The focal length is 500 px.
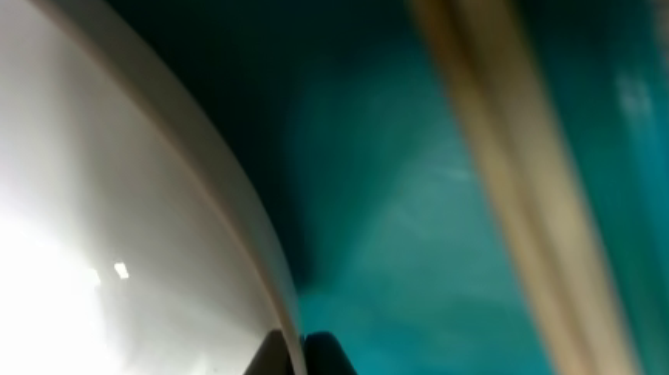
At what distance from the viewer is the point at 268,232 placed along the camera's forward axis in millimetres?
94

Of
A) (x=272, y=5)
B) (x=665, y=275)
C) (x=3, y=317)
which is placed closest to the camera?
(x=272, y=5)

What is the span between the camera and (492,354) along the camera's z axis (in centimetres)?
11.5

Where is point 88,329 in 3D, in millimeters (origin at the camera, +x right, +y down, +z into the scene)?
(-57, 33, 113)

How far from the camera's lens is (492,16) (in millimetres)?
72

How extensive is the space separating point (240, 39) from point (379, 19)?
0.022 m

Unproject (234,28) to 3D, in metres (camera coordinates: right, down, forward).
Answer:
(-0.016, -0.025, 0.077)

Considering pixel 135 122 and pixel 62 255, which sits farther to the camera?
pixel 62 255

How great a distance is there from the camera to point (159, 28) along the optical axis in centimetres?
7.7

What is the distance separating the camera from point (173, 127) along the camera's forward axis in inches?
3.15

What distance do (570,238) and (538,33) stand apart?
0.040m

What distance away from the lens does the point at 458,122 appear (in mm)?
83

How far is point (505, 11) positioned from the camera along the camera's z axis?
7.2 cm

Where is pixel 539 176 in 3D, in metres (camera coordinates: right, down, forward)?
(0.034, -0.002, 0.087)

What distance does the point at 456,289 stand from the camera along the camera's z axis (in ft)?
0.342

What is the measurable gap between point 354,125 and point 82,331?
0.081 metres

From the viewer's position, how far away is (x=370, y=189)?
0.302 ft

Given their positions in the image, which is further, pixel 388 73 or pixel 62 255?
pixel 62 255

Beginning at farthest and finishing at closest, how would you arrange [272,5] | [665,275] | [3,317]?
[3,317], [665,275], [272,5]

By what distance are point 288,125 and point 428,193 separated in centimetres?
2.8

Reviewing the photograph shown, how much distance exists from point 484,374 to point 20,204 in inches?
4.32
